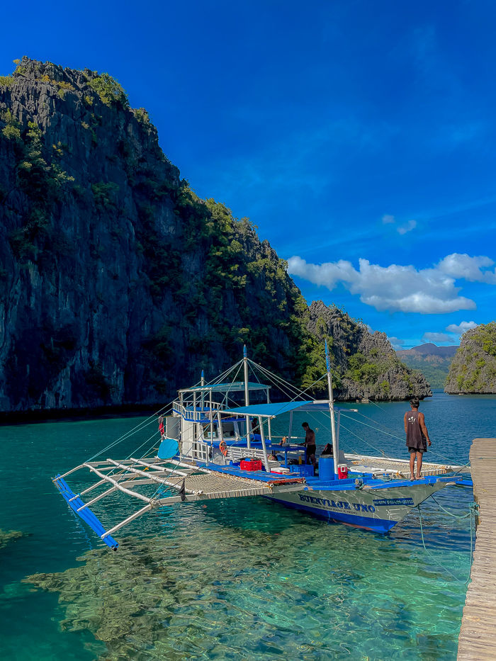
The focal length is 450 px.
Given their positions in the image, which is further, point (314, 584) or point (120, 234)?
point (120, 234)

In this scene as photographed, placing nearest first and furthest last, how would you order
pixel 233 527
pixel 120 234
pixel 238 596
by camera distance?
pixel 238 596 < pixel 233 527 < pixel 120 234

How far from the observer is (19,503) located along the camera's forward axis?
1752 cm

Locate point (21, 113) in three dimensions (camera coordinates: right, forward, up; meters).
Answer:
(-30.97, 61.88, 29.76)

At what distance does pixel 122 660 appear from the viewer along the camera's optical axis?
7398 mm

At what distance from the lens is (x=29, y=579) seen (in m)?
10.4

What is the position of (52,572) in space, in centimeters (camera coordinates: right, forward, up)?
(-468, 1080, -577)

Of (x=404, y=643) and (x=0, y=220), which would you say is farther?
(x=0, y=220)

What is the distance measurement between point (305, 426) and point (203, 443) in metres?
5.22

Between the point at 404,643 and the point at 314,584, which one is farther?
the point at 314,584

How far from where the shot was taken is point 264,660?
24.2ft

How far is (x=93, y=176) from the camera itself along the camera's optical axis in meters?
72.8

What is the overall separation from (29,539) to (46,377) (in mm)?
51626

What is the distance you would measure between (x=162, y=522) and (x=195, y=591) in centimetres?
578

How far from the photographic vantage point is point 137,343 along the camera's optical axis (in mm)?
76125

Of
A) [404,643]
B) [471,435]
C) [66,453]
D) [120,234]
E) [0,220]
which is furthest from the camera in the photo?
[120,234]

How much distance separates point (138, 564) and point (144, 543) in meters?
1.65

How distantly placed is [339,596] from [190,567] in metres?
3.65

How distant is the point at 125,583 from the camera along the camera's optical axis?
10062mm

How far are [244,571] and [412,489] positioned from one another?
5451 millimetres

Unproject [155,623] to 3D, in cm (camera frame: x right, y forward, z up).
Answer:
(-172, 841, -546)

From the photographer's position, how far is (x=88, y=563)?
1134 cm

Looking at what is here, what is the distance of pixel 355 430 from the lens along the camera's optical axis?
45.5m
